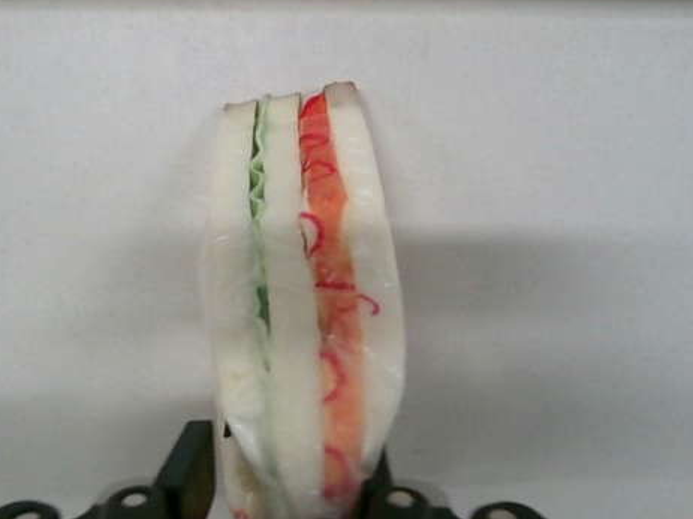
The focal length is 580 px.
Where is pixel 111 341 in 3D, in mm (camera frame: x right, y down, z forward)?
(-88, 31, 214)

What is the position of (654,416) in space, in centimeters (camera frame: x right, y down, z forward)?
(12.5, 6.4, 23.8)

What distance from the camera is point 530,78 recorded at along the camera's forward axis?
0.209 metres

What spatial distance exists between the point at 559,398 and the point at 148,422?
0.162 metres

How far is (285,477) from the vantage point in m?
0.126

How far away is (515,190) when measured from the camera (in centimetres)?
21.6

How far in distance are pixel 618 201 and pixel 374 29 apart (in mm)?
111

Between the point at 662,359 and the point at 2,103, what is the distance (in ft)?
0.866

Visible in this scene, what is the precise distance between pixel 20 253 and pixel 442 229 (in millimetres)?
154

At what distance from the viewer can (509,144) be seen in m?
0.213

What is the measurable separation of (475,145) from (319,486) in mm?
135

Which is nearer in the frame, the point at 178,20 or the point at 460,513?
the point at 178,20

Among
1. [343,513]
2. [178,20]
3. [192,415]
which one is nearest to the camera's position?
[343,513]

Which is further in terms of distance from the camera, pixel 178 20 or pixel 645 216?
pixel 645 216

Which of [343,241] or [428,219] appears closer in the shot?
[343,241]

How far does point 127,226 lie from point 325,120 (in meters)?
0.084

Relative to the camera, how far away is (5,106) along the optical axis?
0.195m

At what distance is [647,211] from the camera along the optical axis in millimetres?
222

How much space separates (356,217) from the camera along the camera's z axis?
14.9 cm

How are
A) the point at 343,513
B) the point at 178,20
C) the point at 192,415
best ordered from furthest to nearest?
the point at 192,415, the point at 178,20, the point at 343,513

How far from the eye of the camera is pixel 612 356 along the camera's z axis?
232 mm

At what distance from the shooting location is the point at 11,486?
0.724 feet

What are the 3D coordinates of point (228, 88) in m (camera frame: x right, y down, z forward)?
(-0.041, -0.059, 0.201)
